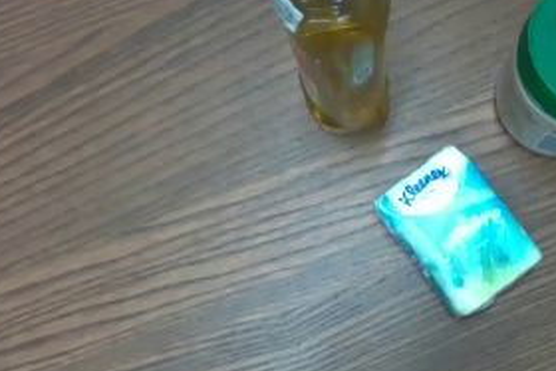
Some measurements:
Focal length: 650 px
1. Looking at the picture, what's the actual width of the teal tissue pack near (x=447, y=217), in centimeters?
5.1 cm.
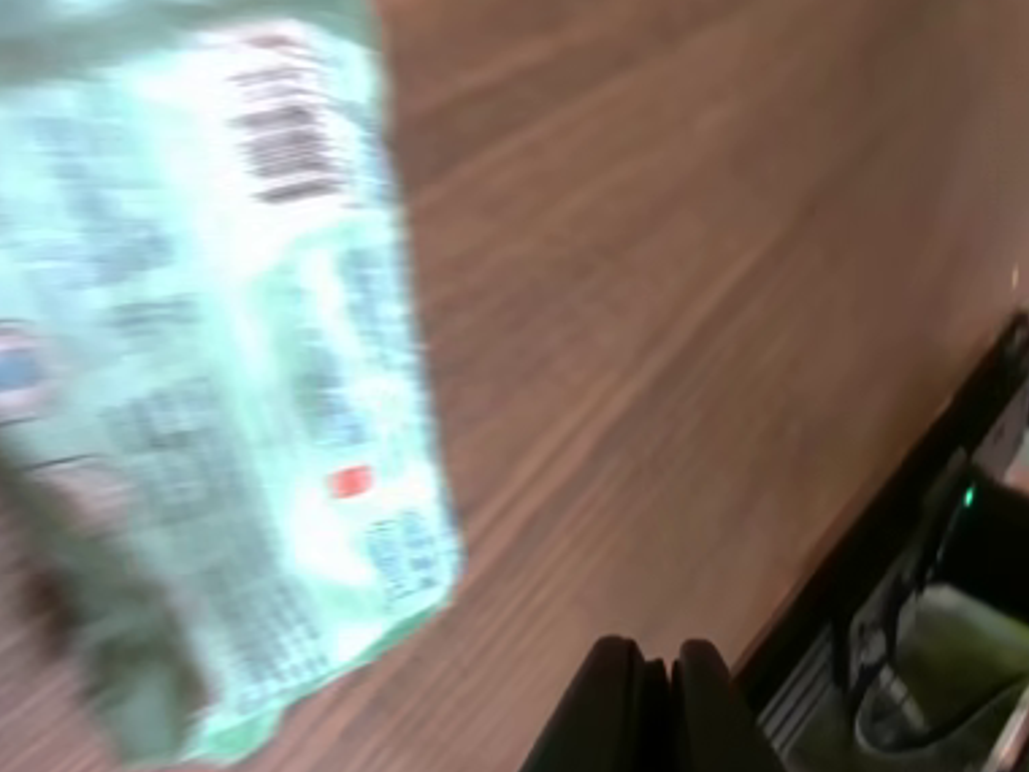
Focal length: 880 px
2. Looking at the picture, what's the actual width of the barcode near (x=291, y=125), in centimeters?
1.6 cm.
